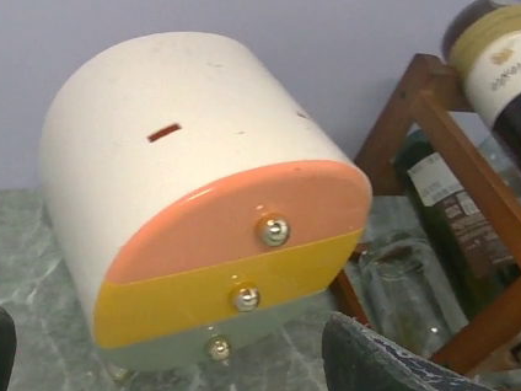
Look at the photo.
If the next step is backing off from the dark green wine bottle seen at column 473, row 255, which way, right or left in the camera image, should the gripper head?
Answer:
Left.
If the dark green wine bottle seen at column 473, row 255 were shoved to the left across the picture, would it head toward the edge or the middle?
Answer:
The middle.
